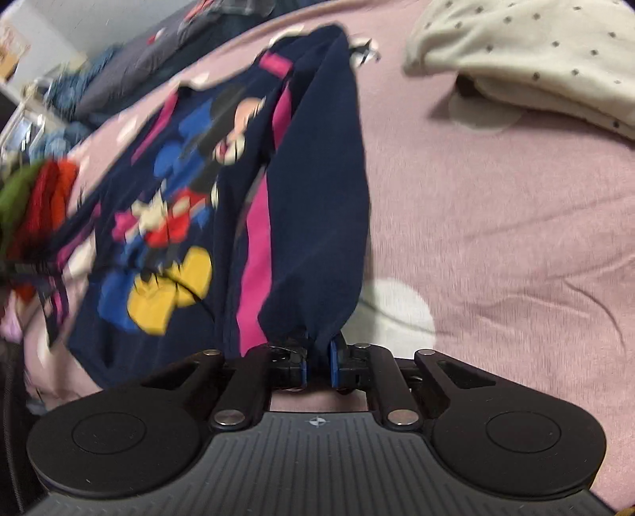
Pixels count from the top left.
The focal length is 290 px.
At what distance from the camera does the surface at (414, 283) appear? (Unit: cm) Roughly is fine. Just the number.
15
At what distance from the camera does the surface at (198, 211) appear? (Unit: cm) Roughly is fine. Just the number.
26
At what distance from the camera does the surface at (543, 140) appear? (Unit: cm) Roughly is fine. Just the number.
14
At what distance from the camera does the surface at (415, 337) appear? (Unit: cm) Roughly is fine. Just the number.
14
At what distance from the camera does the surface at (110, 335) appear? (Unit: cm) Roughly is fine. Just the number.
25
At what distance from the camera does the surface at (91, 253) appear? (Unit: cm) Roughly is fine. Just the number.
35
